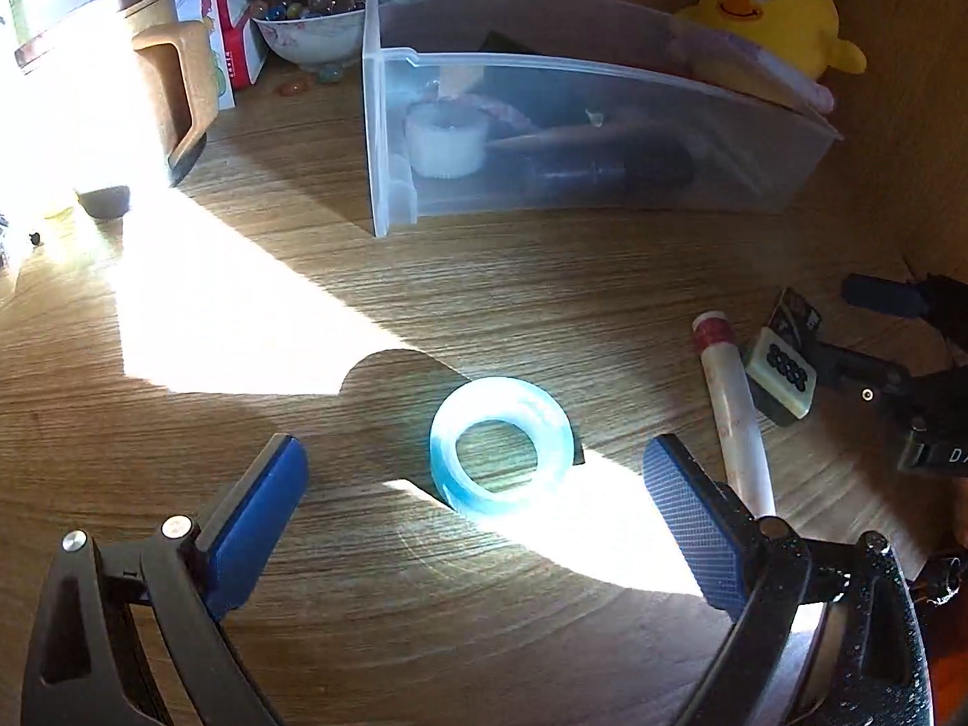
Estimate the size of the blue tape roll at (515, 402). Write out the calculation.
Physical size ≈ 3.7 cm
Edges: (477, 380), (520, 509)
Size in the image = √((520 − 477)² + (509 − 380)²) = 136 px
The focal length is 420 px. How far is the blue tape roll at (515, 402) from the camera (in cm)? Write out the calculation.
Depth = focal length × physical size / size in the image = 420 × 3.7 / 136 = 11.4 cm
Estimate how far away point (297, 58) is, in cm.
23.2
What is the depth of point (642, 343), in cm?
15.2
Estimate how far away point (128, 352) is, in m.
0.125
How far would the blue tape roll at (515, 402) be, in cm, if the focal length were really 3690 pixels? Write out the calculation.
Depth = focal length × physical size / size in the image = 3690 × 3.7 / 136 = 100.4 cm
